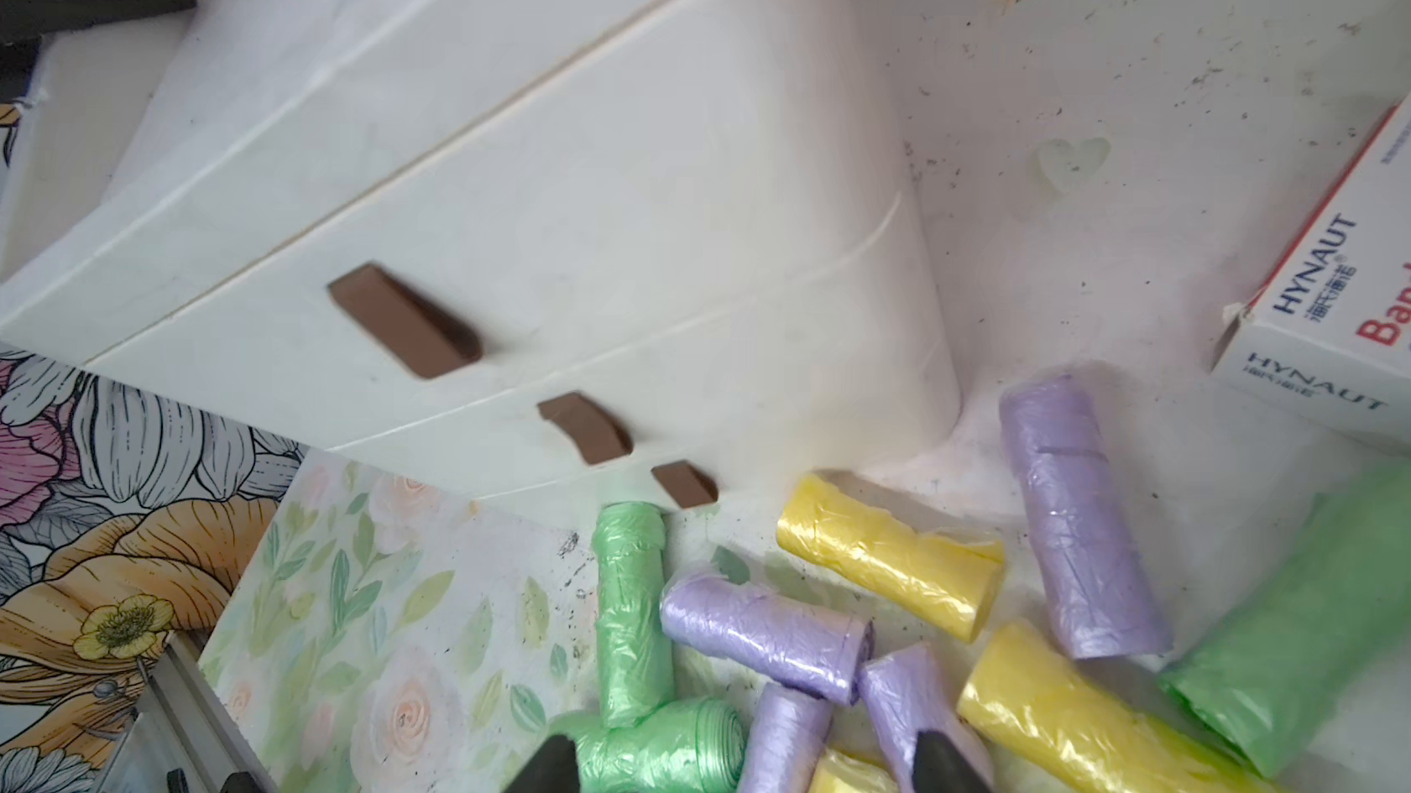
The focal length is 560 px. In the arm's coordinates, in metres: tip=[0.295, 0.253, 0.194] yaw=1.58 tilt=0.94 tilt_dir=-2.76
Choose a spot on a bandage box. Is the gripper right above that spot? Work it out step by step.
Bandage box: at (1397, 303)
Where the gripper would land: (920, 714)
Error right in the picture: about 0.171 m
Error up in the picture: about 0.122 m
Picture right, in the arm's axes = (cos(yaw), sin(yaw)) = (cos(1.58), sin(1.58)) = (-0.009, 1.000)
Picture up, in the arm's axes = (-sin(yaw), cos(yaw)) = (-1.000, -0.009)
Move = error right * picture right + error up * picture up = 0.171 * (-0.009, 1.000) + 0.122 * (-1.000, -0.009) = (-0.124, 0.170) m
Target = tip + move = (0.295, 0.253) + (-0.124, 0.170) = (0.171, 0.423) m
Distance to move = sqrt((-0.124)^2 + 0.170^2) = 0.210 m
Lined up (within 0.02 m)? 0.210 >= 0.02, so no
